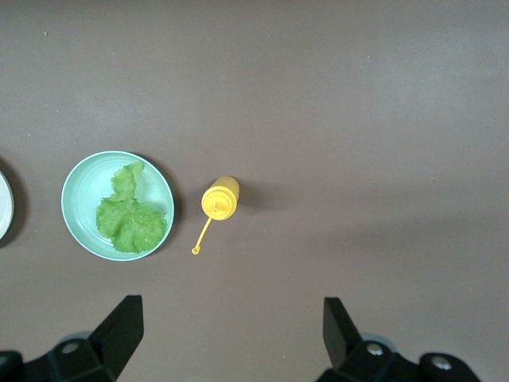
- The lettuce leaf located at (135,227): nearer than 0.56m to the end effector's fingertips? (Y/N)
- Y
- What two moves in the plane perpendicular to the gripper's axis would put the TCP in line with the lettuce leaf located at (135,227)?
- 0.204m left, 0.049m down
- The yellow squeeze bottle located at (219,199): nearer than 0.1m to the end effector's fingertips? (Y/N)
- N
